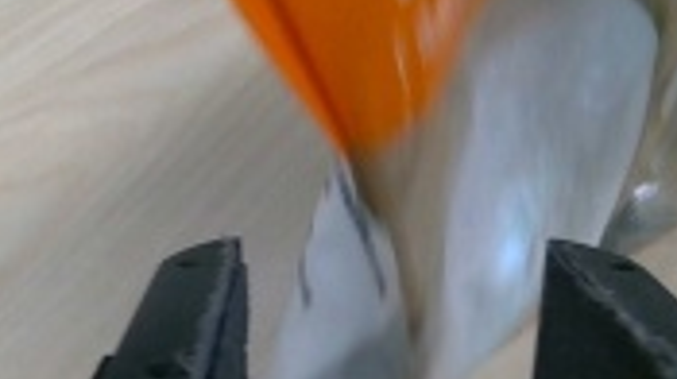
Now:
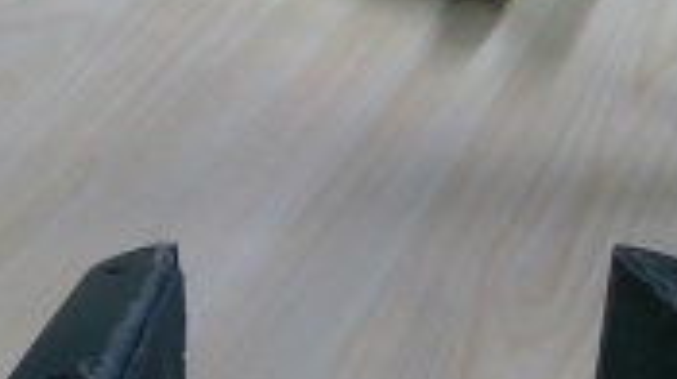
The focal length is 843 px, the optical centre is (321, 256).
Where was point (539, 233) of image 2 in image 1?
out of view
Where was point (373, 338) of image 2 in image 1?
out of view
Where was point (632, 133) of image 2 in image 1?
out of view
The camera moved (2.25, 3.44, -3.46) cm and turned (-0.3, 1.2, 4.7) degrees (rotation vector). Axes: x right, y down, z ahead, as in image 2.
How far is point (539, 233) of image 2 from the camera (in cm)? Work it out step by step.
Same point in image 1: out of view, so can't triangulate
Depth by eye ≈ 22.8 cm
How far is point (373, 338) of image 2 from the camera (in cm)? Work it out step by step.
Same point in image 1: out of view, so can't triangulate
Depth by eye ≈ 20.2 cm
